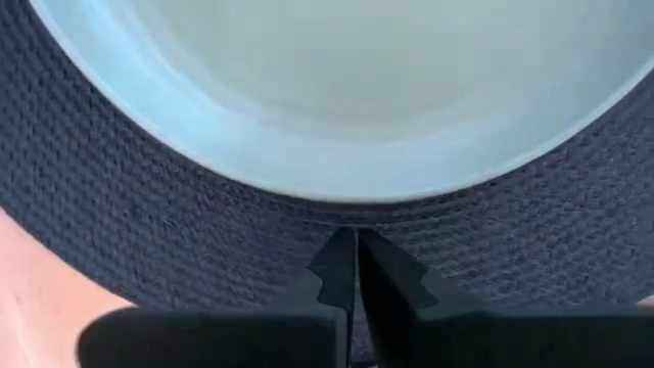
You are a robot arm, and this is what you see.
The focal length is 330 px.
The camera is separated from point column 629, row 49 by 107 millimetres.
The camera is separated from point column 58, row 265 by 140 millimetres.
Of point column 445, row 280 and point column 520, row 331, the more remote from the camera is point column 445, row 280.
